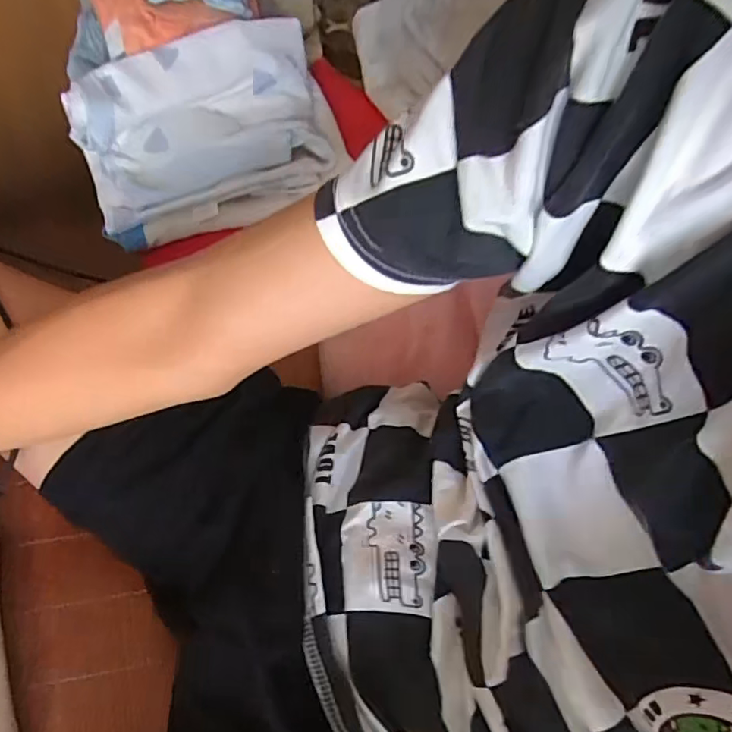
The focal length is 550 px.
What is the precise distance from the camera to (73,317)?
28.9 centimetres

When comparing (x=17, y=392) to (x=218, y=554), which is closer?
(x=17, y=392)

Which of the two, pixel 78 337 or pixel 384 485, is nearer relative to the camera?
pixel 78 337

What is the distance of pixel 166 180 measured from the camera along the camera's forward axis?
1.694ft

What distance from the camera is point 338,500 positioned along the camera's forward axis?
0.344m

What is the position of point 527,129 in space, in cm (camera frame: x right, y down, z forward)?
(5.0, -7.6, 22.2)

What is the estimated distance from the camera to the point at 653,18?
208 millimetres

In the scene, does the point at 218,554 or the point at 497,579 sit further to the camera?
the point at 218,554

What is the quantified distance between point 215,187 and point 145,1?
6.90 inches

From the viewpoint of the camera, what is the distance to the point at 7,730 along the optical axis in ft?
1.053

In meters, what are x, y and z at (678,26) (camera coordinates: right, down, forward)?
(0.082, -0.090, 0.197)

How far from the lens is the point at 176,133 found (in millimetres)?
540

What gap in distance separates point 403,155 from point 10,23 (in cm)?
132.7

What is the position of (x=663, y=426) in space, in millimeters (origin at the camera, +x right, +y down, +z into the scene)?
(115, 29, 251)

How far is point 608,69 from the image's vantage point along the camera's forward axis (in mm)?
213

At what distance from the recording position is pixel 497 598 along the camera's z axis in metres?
0.282

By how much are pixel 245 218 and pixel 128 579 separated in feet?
1.155

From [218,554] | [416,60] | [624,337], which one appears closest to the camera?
[624,337]

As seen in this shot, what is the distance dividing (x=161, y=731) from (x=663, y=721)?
337mm

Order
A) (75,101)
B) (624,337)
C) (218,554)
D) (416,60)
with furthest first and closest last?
(416,60) → (75,101) → (218,554) → (624,337)

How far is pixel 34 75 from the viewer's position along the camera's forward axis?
126.4 centimetres

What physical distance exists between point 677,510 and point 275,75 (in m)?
0.519

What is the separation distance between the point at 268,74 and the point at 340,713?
0.555 meters
